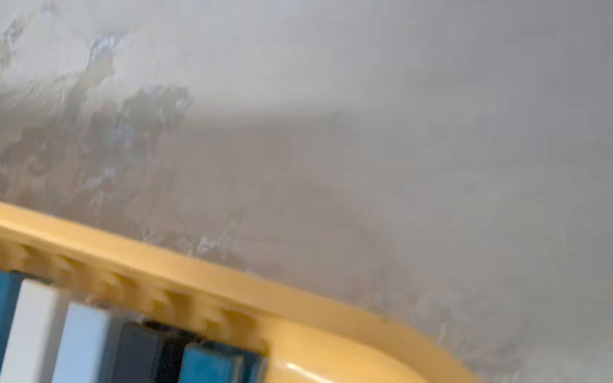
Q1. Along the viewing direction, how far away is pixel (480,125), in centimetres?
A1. About 21.0 centimetres

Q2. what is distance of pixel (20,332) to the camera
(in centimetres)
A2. About 18.0 centimetres

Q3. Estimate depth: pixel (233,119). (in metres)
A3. About 0.231 metres

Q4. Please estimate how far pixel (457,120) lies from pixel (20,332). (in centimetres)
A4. About 19.2 centimetres

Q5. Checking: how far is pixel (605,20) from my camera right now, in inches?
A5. About 8.3 inches

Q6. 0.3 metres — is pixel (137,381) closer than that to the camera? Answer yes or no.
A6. Yes

